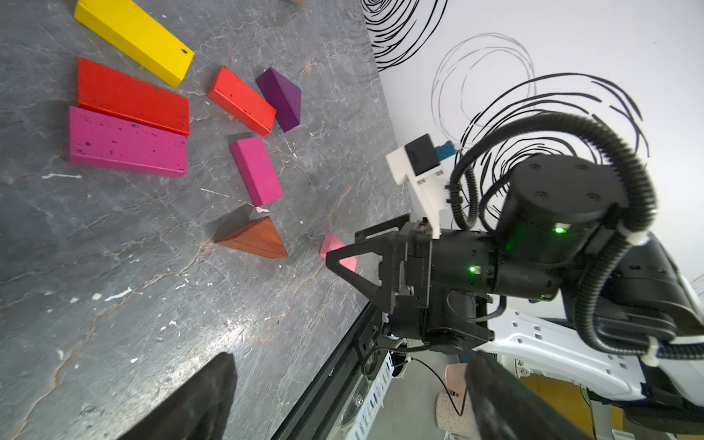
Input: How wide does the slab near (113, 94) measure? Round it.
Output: Somewhere near 3 cm.
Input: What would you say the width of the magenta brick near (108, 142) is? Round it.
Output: Roughly 3 cm.
